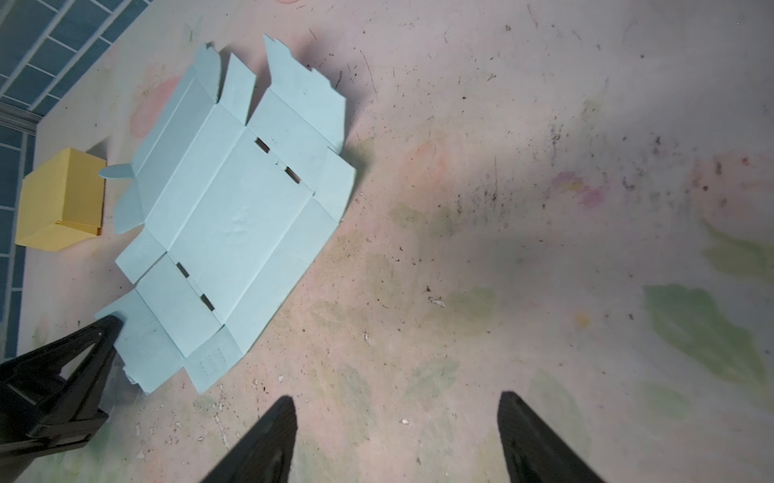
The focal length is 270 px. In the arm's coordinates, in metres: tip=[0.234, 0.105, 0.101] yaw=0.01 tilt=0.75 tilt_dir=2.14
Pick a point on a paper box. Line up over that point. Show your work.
Paper box: at (238, 193)
Going straight down, the gripper lands at: (455, 356)
Gap right in the image ~ -0.201 m
Gap up in the image ~ 0.130 m
Image right, in the arm's axes = (cos(yaw), sin(yaw)) = (cos(0.01), sin(0.01)) = (1.000, 0.010)
Image up, in the arm's axes = (-sin(yaw), cos(yaw)) = (-0.010, 1.000)
Move = gap right * image right + gap up * image up = -0.201 * (1.000, 0.010) + 0.130 * (-0.010, 1.000) = (-0.202, 0.128) m
Target = tip + move = (0.234, 0.105) + (-0.202, 0.128) = (0.032, 0.233) m
Length of the move = sqrt((-0.202)**2 + 0.128**2) = 0.239 m
Already lined up (within 0.02 m)? 0.239 >= 0.02, so no
